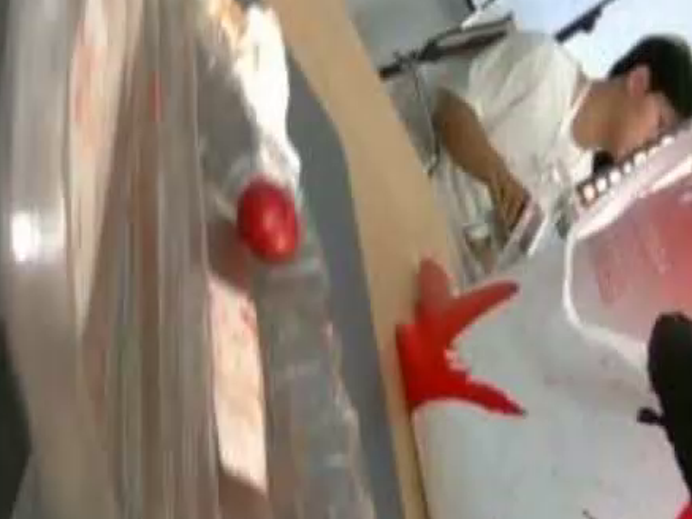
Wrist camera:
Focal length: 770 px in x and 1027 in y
Please report the distance between the lens and pixel (504, 428). Reply in plain English.
Somewhere near 40.4 centimetres.

Is pixel (608, 268) further away from the camera than pixel (431, 361)? Return a boolean.
false

How far is pixel (591, 102) from me, looking through this camera? Reply in plain English.
It's 208.5 centimetres away.

How much more depth does pixel (423, 87) have than pixel (640, 426)? Reply in plain English.
169.2 centimetres, approximately.

